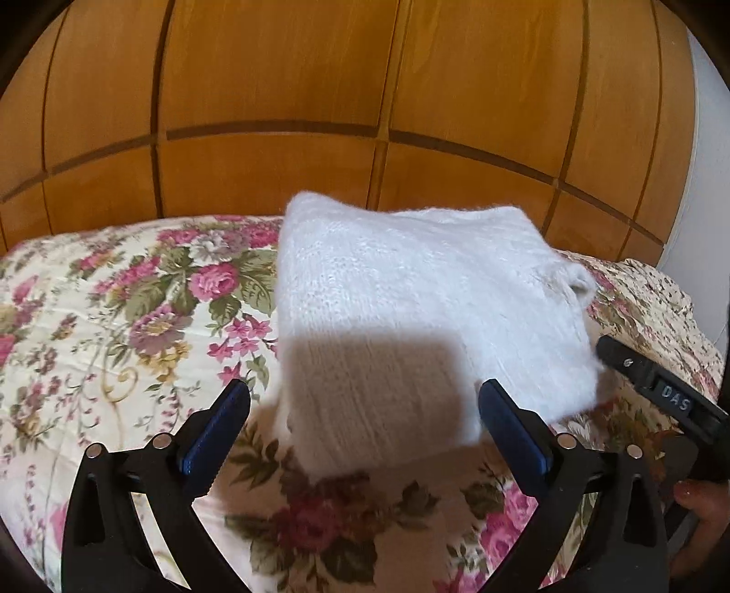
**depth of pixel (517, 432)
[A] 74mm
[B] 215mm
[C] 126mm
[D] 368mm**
A

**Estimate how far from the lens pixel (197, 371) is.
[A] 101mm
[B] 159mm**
B

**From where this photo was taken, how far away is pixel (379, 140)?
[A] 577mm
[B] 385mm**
B

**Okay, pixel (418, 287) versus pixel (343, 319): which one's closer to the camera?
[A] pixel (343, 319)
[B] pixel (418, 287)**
A

